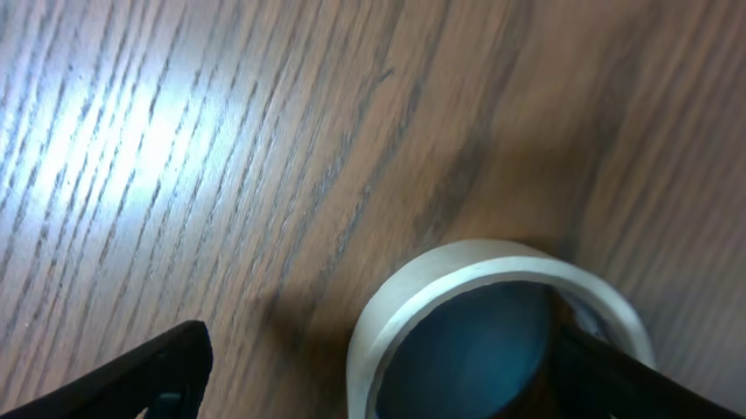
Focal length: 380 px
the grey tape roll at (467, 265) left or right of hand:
Right
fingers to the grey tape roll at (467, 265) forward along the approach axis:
1.6 centimetres
